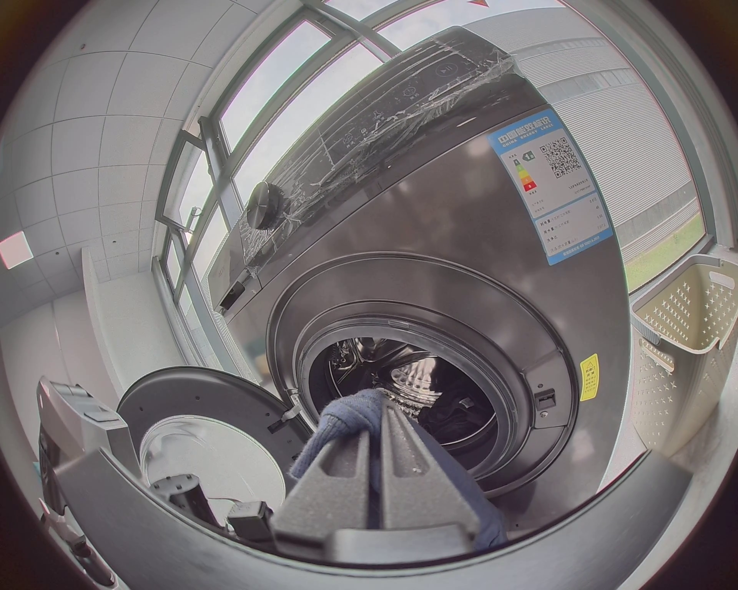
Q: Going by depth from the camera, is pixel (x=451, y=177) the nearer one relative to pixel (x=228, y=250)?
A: Yep.
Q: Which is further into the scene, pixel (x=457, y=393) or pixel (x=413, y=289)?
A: pixel (x=457, y=393)
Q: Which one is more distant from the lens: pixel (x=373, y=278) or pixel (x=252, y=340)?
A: pixel (x=252, y=340)
